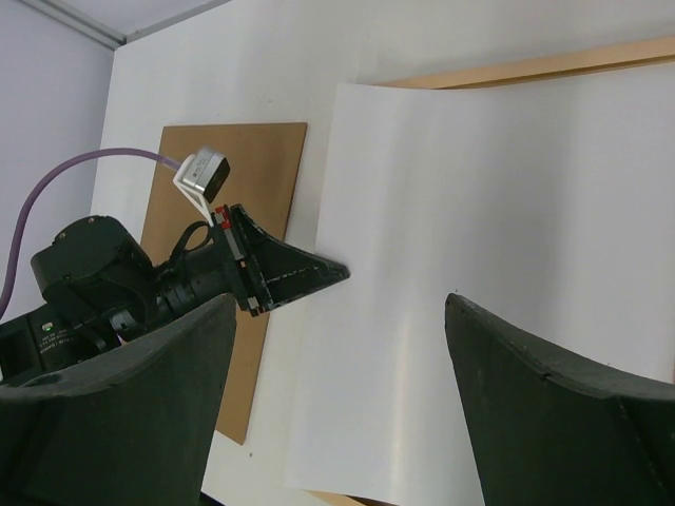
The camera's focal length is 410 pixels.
the spot at pixel [177, 227] or the spot at pixel [451, 310] nearer to camera
Reply in plain English.
Answer:
Of the spot at pixel [177, 227] and the spot at pixel [451, 310], the camera is closer to the spot at pixel [451, 310].
Let me know the depth of the spot at pixel [132, 256]. Reply in plain English.
Answer:
Measured from the camera, the spot at pixel [132, 256] is 31.8 cm away.
how far between the spot at pixel [132, 256] and the spot at pixel [451, 310]
Reply in plain English.
Answer:
As the crow flies, the spot at pixel [132, 256] to the spot at pixel [451, 310] is 26.9 cm.
Is the spot at pixel [373, 283] nearer the camera than the spot at pixel [84, 133], or is it the reverse? Reply in plain English.
Answer:
Of the two, the spot at pixel [373, 283] and the spot at pixel [84, 133], the one nearest the camera is the spot at pixel [373, 283].
The spot at pixel [498, 168]: more than 75 cm from the lens or not?
Answer:
Nope.
what is distance of the spot at pixel [518, 202] to the camera
Reply in plain English.
Answer:
The distance between the camera and the spot at pixel [518, 202] comes out to 36.1 cm.
Can you measure the spot at pixel [498, 168] to the spot at pixel [177, 227]? Reply in plain English.
Answer:
The 3D distance between the spot at pixel [498, 168] and the spot at pixel [177, 227] comes to 46.3 cm.
